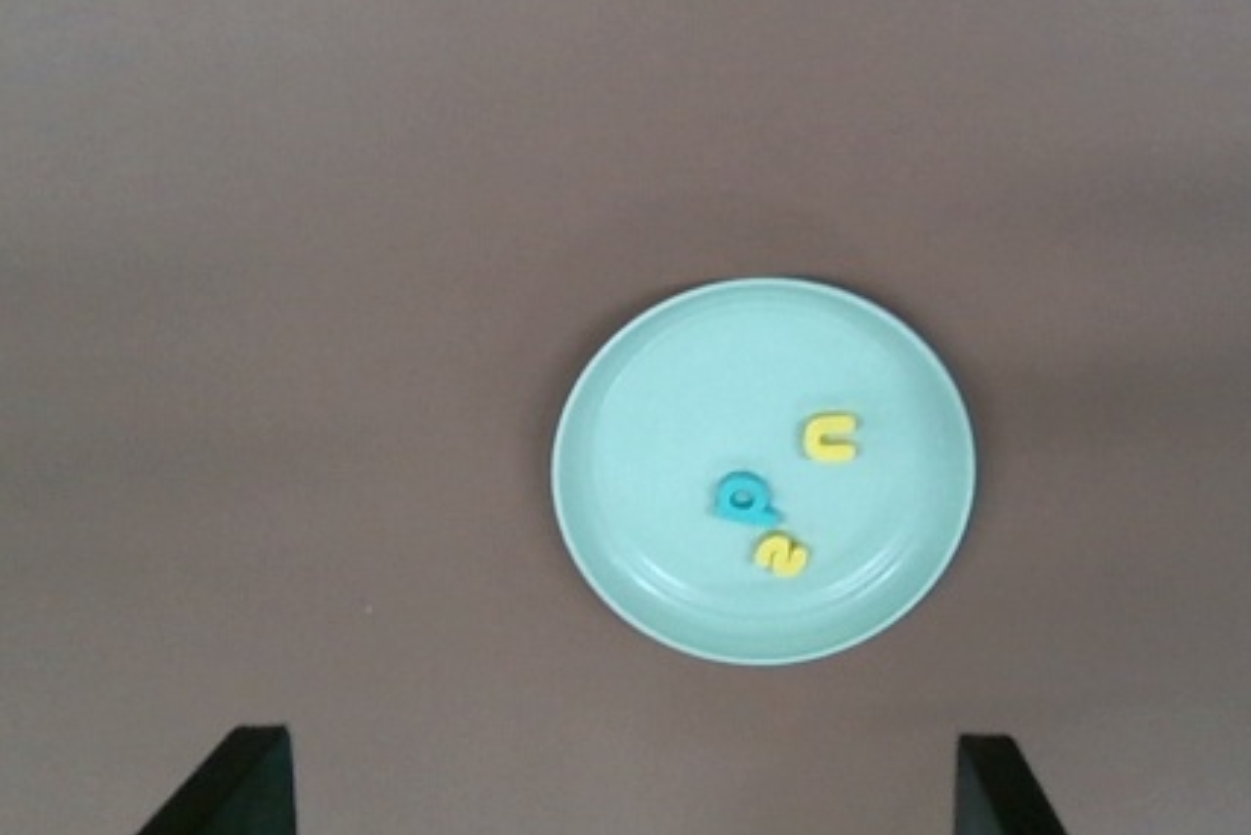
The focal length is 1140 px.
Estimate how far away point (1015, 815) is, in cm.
12.6
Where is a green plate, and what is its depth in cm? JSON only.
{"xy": [751, 540], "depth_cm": 56.7}
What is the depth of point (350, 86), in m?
0.505
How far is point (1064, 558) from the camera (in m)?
0.572
